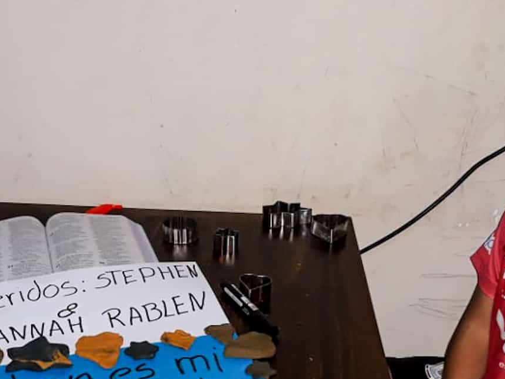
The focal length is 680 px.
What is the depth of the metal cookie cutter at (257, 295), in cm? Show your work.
Edge pixels: (264, 274), (264, 313)
Actual span parallel to the image plane ≈ 4.6 cm
Span in the image = 313 − 274 = 39 px
Depth = focal length × actual span ÷ span in the image = 680 × 4.6 ÷ 39 = 80.2 cm
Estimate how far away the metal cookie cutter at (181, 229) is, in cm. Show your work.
Edge pixels: (161, 229), (197, 229)
Actual span parallel to the image plane ≈ 5.1 cm
Span in the image = 197 − 161 = 36 px
Depth = focal length × actual span ÷ span in the image = 680 × 5.1 ÷ 36 = 96.3 cm
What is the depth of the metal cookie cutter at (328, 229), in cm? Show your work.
Edge pixels: (310, 228), (349, 228)
Actual span parallel to the image plane ≈ 5.7 cm
Span in the image = 349 − 310 = 39 px
Depth = focal length × actual span ÷ span in the image = 680 × 5.7 ÷ 39 = 99.4 cm
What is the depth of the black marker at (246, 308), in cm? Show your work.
Edge pixels: (222, 284), (275, 340)
Actual span parallel to the image plane ≈ 8.5 cm
Span in the image = √((275 − 222)² + (340 − 284)²) = 77 px
Depth = focal length × actual span ÷ span in the image = 680 × 8.5 ÷ 77 = 75.1 cm
